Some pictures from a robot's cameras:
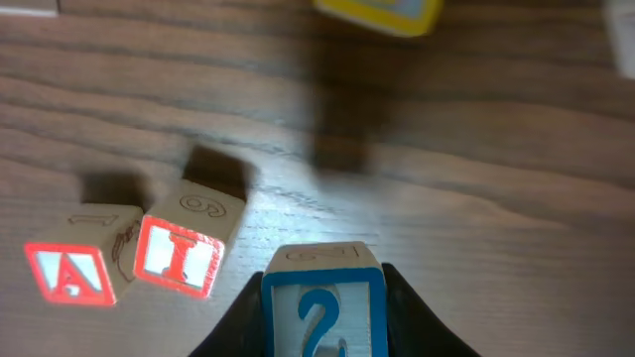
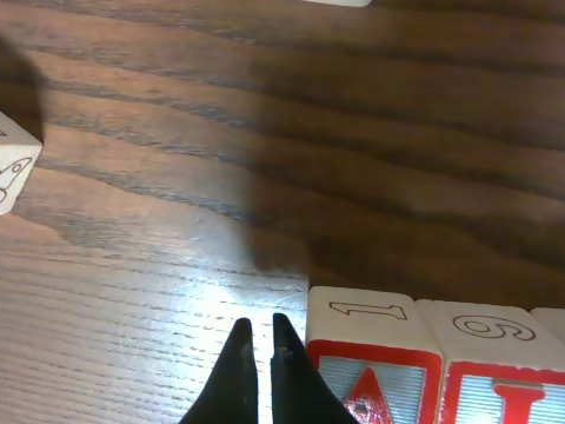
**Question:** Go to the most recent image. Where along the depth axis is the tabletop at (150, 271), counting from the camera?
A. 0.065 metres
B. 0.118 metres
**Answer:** B

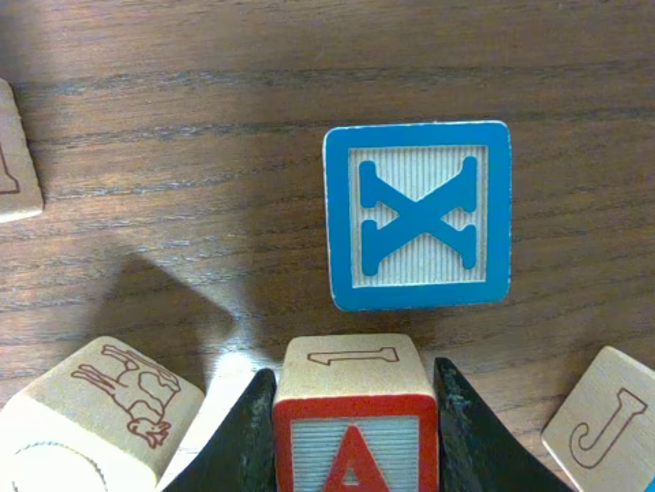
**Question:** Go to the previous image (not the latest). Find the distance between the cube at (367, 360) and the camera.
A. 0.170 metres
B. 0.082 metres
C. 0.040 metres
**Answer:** B

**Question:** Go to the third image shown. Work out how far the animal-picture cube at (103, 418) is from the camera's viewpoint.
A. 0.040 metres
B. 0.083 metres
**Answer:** B

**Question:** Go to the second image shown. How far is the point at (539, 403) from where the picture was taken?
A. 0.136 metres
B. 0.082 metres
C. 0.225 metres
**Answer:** B

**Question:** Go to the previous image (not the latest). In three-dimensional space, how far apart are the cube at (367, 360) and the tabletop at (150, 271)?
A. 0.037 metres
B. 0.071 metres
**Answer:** B

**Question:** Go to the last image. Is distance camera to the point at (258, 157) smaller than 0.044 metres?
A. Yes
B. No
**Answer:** B

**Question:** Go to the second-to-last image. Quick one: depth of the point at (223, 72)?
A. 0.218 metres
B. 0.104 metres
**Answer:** B

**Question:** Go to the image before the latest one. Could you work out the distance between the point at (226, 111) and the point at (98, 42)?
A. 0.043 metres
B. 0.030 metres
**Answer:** A

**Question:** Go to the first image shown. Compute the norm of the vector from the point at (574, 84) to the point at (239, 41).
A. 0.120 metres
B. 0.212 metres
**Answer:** A

